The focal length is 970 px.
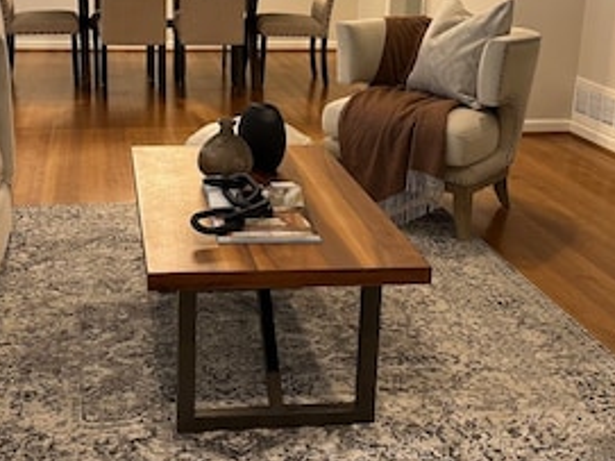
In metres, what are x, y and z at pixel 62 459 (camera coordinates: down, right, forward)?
(0.52, -0.55, 2.20)

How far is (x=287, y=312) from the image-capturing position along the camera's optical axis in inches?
120

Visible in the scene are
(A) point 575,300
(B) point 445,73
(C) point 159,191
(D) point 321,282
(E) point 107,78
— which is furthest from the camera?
(E) point 107,78

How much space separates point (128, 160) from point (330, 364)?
238cm

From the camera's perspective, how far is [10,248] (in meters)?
3.47

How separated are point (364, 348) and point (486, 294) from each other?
0.99 m

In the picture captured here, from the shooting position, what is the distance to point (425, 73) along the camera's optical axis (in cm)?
402

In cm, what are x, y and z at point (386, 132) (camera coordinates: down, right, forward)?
(-39, 31, 382)

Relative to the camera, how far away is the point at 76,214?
387 centimetres

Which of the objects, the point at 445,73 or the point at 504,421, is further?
the point at 445,73

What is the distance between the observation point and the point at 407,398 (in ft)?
8.44

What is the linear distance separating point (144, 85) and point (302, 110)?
1236mm

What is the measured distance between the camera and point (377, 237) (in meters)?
2.39

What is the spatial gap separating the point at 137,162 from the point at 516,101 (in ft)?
5.31

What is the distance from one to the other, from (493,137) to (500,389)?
138cm

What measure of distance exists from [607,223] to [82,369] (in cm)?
240

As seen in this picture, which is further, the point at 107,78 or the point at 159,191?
the point at 107,78

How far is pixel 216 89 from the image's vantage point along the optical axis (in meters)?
6.48

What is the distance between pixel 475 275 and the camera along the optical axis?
3.43 m

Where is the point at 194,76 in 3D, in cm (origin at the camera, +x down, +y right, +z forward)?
(-112, -83, 697)

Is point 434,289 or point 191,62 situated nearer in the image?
point 434,289

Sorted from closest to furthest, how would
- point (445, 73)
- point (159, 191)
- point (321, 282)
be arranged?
point (321, 282) → point (159, 191) → point (445, 73)

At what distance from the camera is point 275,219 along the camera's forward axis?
241cm
